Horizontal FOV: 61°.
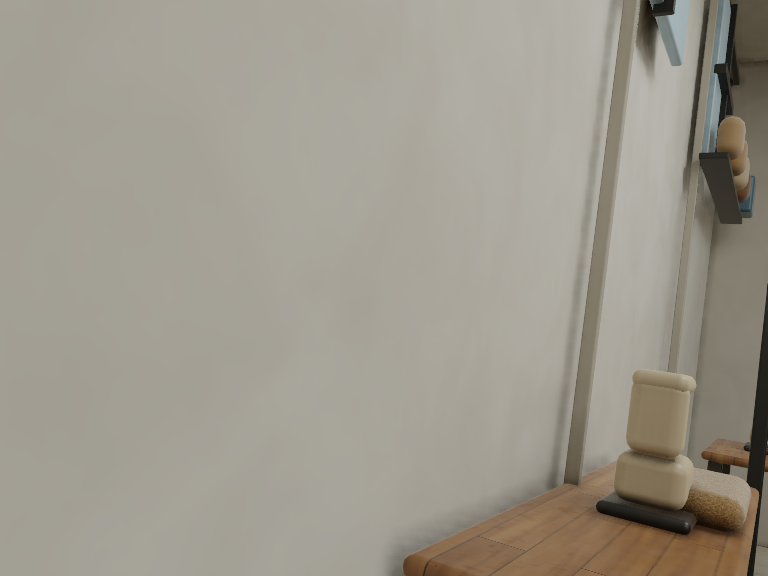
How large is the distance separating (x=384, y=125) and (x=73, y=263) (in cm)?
49.5

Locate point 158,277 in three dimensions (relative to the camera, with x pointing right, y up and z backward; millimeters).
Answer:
(-207, 10, -601)

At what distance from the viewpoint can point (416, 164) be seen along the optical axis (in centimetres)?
98.8

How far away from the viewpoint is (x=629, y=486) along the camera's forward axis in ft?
4.75

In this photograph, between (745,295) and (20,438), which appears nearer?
(20,438)

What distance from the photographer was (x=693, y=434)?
15.118ft

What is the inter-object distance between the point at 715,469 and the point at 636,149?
1598 millimetres

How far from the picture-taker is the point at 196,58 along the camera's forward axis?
616 millimetres

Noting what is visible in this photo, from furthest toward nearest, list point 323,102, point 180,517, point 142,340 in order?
point 323,102 > point 180,517 > point 142,340

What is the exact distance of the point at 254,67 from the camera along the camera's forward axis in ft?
2.24

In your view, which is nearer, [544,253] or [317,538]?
[317,538]

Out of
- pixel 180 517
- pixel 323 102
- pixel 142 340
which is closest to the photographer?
pixel 142 340

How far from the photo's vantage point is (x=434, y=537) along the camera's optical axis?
116.0 centimetres

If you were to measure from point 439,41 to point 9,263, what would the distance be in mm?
738

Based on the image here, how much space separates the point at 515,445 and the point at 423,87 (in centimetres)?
86.2

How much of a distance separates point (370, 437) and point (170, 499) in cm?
36.1

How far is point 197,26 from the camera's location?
0.61 metres

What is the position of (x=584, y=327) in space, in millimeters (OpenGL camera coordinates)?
(543, -107, -1772)

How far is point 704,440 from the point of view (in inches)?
179.85

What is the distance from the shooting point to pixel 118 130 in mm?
553

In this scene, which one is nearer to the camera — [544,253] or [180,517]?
[180,517]

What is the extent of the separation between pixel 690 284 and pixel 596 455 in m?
2.15

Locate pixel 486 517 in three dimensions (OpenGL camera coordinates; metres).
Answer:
(0.215, -0.480, -1.370)
